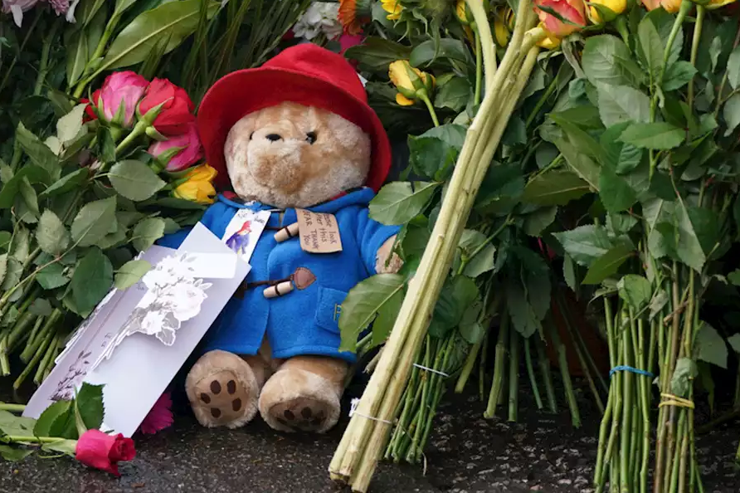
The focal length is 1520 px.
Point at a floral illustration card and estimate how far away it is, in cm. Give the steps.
Position in the image: (146, 330)
Endpoints: (37, 416), (226, 247)
Size in the image = √((226 − 37)² + (416 − 247)²) = 254 px
Real size ≈ 21.8 cm
Depth = focal length × real size ÷ size in the image = 1520 × 21.8 ÷ 254 = 130.5 cm
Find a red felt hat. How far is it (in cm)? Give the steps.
Position in the image: (291, 85)
Endpoints: (202, 100), (367, 103)
Size in the image = √((367 − 202)² + (103 − 100)²) = 165 px
Real size ≈ 15.1 cm
Depth = focal length × real size ÷ size in the image = 1520 × 15.1 ÷ 165 = 139.1 cm
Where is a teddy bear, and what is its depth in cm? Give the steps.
Position in the image: (294, 241)
Endpoints: (272, 426), (307, 43)
Size in the image = √((307 − 272)² + (426 − 43)²) = 385 px
Real size ≈ 34.5 cm
Depth = focal length × real size ÷ size in the image = 1520 × 34.5 ÷ 385 = 136.2 cm
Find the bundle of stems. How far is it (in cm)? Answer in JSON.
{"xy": [444, 231], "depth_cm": 117.1}
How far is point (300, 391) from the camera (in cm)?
127.2
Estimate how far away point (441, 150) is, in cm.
123.0
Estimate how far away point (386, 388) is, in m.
1.147
